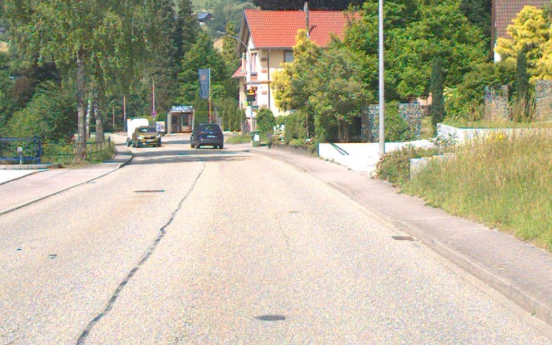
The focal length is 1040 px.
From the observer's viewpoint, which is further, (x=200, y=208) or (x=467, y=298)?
(x=200, y=208)

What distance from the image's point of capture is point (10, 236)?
15.8m

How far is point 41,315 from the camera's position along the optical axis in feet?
28.8

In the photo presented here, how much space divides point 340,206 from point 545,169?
6237 mm

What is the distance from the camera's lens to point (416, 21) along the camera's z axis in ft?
186

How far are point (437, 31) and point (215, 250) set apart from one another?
4382 centimetres

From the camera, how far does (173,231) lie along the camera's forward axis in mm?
15429

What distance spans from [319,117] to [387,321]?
39.1 meters

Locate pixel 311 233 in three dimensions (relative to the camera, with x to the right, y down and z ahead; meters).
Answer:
(0.51, 0.84, 15.28)

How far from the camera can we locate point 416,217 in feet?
56.0

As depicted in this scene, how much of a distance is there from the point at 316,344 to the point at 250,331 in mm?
745

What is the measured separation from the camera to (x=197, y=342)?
757 cm

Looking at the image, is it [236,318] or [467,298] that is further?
[467,298]

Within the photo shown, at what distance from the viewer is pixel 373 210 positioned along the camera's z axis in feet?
64.5

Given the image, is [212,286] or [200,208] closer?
[212,286]

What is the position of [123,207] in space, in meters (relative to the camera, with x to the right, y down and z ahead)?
(-2.98, 0.66, 20.57)

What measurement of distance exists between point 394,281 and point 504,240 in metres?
3.03

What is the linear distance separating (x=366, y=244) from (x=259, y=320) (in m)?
5.53

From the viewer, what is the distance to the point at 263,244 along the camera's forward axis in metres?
13.8

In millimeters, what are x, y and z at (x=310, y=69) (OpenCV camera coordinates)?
(1737, -4865, 51602)

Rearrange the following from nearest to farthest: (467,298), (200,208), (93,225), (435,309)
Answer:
(435,309) < (467,298) < (93,225) < (200,208)

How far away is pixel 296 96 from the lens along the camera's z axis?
5169 centimetres

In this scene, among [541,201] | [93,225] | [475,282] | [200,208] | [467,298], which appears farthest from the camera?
[200,208]
